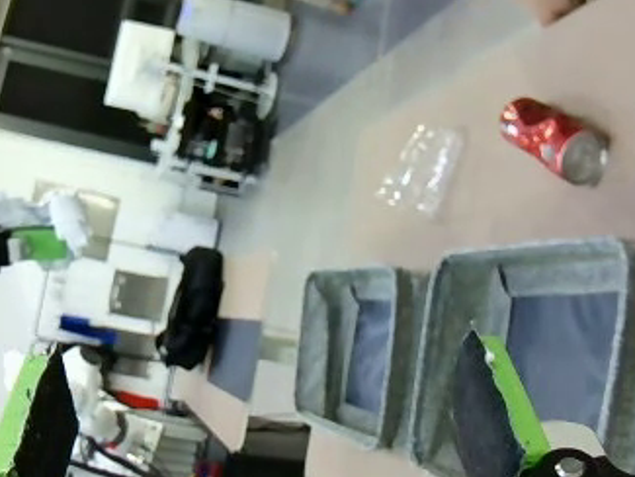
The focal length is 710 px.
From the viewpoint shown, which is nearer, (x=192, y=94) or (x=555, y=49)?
(x=555, y=49)

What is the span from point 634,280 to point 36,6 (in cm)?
622.9

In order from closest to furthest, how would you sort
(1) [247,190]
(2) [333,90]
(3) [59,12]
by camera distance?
1. (2) [333,90]
2. (1) [247,190]
3. (3) [59,12]

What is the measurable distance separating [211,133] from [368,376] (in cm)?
380.5

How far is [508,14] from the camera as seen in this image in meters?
2.32

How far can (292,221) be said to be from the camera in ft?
13.62

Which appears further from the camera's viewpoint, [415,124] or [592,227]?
[415,124]

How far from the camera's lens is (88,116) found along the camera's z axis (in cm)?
574.5

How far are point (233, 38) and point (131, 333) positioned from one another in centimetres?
218.1

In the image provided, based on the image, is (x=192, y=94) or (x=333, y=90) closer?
(x=333, y=90)

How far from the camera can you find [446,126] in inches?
36.84

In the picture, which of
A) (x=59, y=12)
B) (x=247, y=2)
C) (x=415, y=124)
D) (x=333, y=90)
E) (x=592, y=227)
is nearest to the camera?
(x=592, y=227)

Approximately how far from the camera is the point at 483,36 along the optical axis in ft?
8.07

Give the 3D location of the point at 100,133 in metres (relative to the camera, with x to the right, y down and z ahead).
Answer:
(-1.798, -0.864, 5.752)

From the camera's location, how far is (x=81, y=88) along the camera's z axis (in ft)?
18.86

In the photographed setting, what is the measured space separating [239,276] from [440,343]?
5.170 ft

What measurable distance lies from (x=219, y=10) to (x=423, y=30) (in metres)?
1.73

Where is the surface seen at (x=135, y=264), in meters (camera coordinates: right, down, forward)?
(-1.405, 0.216, 5.474)

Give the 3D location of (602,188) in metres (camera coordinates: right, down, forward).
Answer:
(0.260, -0.040, 0.618)

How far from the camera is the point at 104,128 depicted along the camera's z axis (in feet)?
18.92

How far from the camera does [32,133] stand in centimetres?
559.0

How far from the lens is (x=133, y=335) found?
4962 mm

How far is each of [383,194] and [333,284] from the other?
15.5cm
